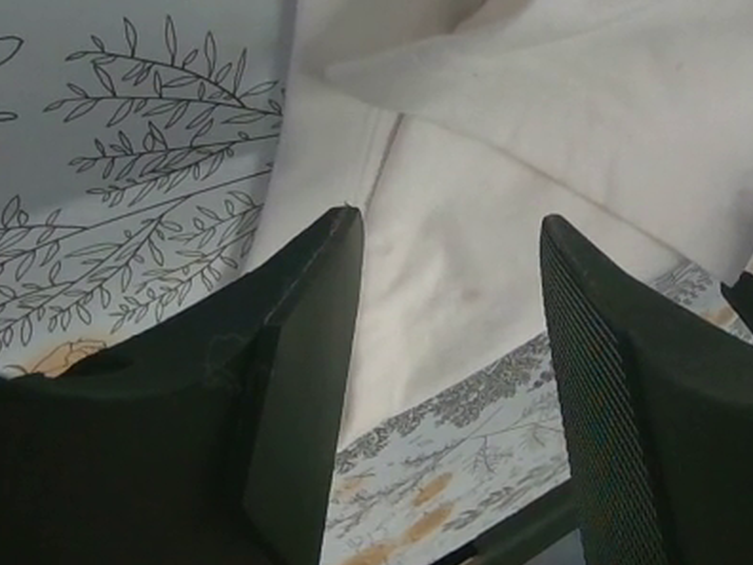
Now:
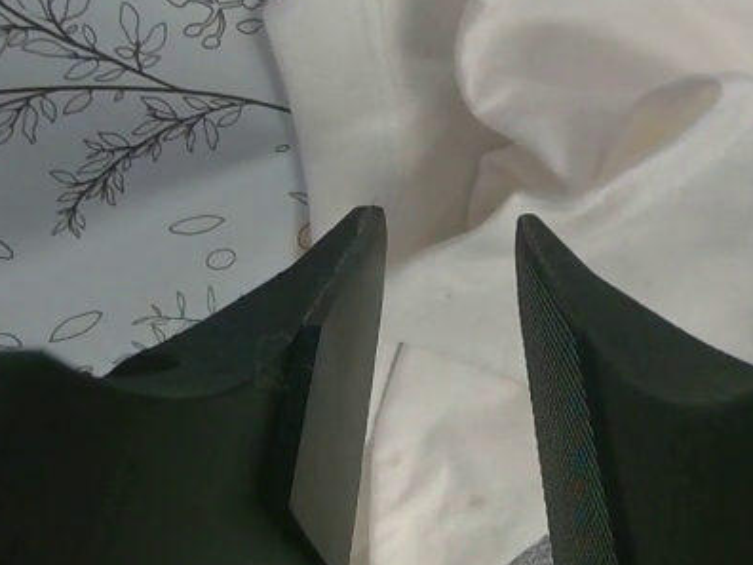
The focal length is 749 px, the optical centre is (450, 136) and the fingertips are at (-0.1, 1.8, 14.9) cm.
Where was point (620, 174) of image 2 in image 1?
out of view
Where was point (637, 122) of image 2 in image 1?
out of view
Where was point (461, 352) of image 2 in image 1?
[468, 125]
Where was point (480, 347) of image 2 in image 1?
[490, 120]
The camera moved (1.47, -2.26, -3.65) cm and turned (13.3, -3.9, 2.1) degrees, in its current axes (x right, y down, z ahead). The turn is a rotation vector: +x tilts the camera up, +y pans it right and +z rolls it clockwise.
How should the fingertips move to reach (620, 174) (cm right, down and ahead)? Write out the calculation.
Match in image 1: out of view, so can't triangulate
Estimated depth ≈ 15.7 cm
Right of the camera = (x - centre x) · depth / focal length = (620 - 450) · 15.7 / 749 = 3.6 cm
Down from the camera = (y - centre y) · depth / focal length = (174 - 136) · 15.7 / 749 = 0.8 cm
From the fingertips = (right, down, depth) - fingertips = (3.6, 0.8, 15.7) - (-0.1, 1.8, 14.9) = (3.7, -1.0, 0.8) cm
Would closing now pinch that exact spot? maybe
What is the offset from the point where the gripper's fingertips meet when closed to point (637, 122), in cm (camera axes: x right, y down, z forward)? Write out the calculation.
Match in image 1: out of view, so can't triangulate
Estimated depth ≈ 15.7 cm
Right of the camera = (x - centre x) · depth / focal length = (637 - 450) · 15.7 / 749 = 3.9 cm
Down from the camera = (y - centre y) · depth / focal length = (122 - 136) · 15.7 / 749 = -0.3 cm
From the fingertips = (right, down, depth) - fingertips = (3.9, -0.3, 15.7) - (-0.1, 1.8, 14.9) = (4.0, -2.1, 0.8) cm
Would closing now pinch that exact spot? no
